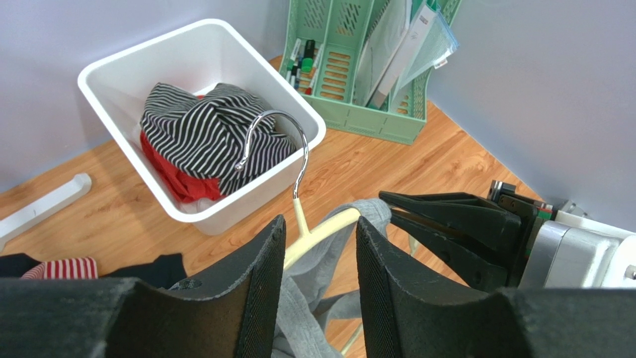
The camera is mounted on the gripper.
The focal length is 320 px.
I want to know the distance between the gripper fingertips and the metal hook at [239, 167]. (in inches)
Approximately 14.5in.
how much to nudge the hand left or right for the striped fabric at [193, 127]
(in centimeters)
Left by 19.4cm.
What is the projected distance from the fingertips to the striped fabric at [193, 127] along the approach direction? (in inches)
Approximately 11.2in.
